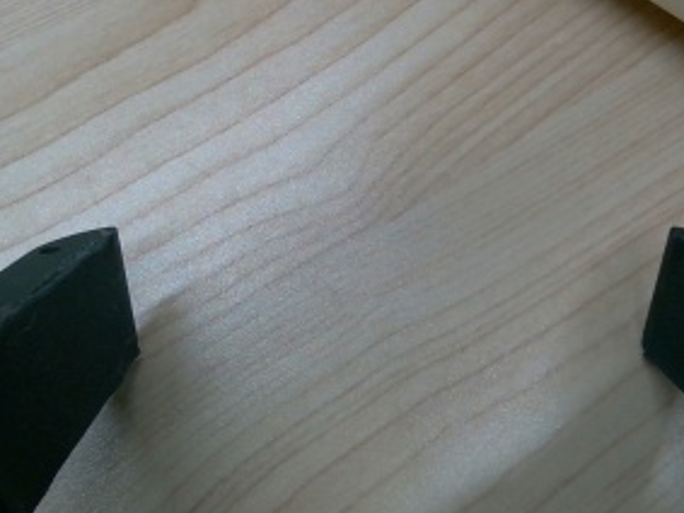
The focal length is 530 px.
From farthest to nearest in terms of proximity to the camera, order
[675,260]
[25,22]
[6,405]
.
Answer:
[25,22], [675,260], [6,405]

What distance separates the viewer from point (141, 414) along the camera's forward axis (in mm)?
100

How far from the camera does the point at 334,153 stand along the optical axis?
0.122 meters

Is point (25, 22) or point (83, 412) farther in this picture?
point (25, 22)

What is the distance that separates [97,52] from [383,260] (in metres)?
0.089

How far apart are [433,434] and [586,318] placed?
40 millimetres

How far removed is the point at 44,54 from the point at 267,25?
0.055 meters

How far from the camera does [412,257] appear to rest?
11.2 centimetres

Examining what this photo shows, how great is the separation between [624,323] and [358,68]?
0.085 metres

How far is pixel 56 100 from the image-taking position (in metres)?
0.128

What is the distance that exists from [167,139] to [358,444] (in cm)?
8.0

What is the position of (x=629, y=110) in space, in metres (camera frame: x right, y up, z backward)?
(0.071, 0.036, -0.128)

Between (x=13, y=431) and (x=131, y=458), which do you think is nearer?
(x=13, y=431)

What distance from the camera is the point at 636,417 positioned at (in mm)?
99

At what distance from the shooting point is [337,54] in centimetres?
13.3

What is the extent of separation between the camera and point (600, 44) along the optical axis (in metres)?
0.136

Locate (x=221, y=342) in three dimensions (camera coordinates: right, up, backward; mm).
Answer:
(-24, -17, -105)

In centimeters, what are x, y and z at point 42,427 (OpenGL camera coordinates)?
(-3.7, -2.1, -6.5)

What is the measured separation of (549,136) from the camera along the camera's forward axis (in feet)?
0.408

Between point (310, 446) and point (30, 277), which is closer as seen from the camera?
point (30, 277)

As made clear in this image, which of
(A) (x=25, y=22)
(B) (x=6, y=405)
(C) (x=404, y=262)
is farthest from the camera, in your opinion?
(A) (x=25, y=22)

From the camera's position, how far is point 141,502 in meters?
0.094
